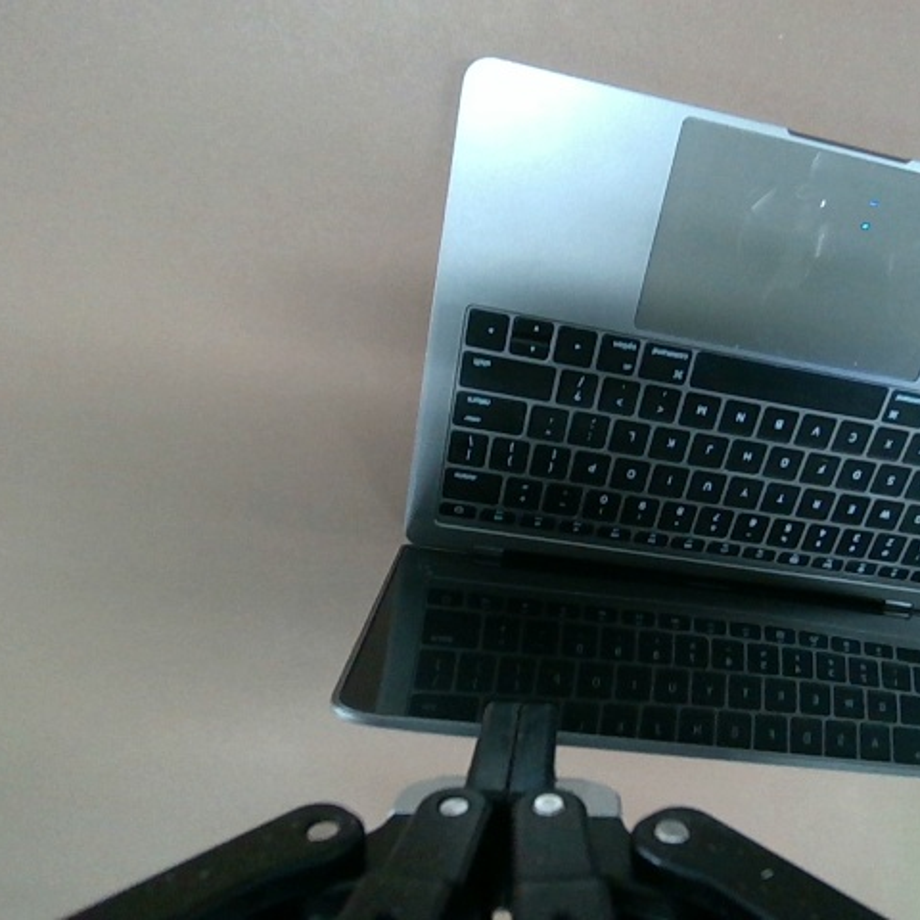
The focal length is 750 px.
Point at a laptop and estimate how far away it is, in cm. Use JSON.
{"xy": [758, 372], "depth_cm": 32.7}
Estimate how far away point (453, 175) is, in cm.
28.4
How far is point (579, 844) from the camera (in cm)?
10.7
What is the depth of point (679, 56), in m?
0.28
